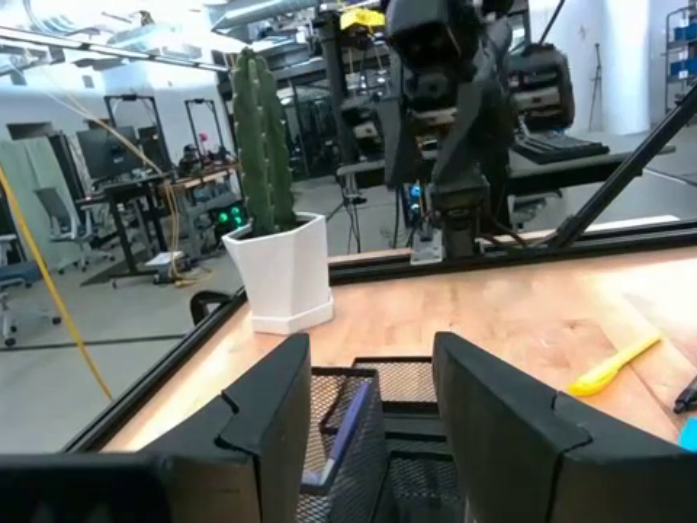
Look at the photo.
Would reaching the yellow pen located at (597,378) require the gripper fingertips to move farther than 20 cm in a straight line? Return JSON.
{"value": true}
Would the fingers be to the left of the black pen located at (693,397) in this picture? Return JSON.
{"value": true}
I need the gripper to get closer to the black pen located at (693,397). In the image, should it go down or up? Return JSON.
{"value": "down"}
